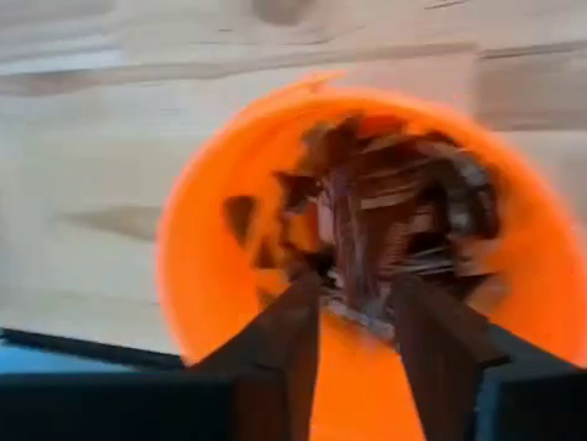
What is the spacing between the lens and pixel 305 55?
21.9 centimetres

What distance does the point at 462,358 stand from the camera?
0.062 m

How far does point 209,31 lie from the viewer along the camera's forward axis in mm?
233

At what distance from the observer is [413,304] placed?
0.276 feet

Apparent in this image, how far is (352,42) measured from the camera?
0.681 ft

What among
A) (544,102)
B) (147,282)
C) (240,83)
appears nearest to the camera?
(544,102)

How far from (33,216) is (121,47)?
0.571 ft

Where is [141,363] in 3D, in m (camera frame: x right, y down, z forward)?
(-0.135, 0.127, 0.367)

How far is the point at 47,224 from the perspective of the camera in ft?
1.126

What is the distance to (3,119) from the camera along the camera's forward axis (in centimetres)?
31.5

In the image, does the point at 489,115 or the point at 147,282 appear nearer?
the point at 489,115

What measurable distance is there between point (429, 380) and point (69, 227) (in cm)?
33.3

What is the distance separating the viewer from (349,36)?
0.207m

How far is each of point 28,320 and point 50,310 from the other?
0.126 feet

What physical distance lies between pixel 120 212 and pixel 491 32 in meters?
0.271

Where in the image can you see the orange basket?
(207, 210)

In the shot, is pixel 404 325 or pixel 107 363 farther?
pixel 107 363

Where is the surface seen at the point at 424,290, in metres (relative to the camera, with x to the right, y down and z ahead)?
(0.031, 0.016, 0.090)
